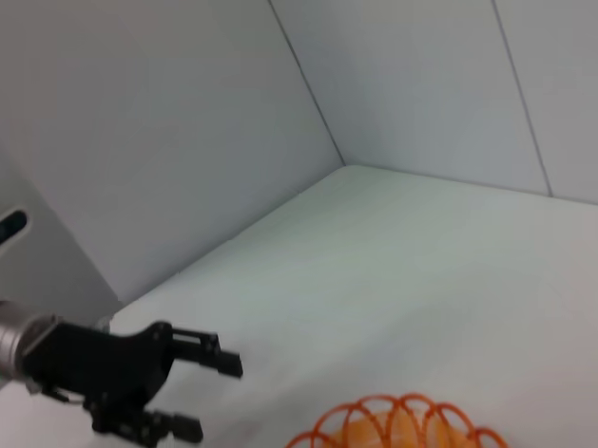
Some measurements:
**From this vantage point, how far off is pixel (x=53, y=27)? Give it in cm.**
72.5 cm.

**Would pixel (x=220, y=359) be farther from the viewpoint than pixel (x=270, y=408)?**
Nope.

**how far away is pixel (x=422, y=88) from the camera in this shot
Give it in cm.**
64.7 cm.

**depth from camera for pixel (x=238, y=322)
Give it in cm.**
62.9 cm.

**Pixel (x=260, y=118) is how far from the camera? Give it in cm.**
85.9 cm.

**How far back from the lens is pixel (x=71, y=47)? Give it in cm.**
73.9 cm.

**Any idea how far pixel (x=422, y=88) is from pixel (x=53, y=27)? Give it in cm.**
45.8 cm.

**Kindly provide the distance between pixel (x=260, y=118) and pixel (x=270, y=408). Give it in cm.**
49.2 cm.

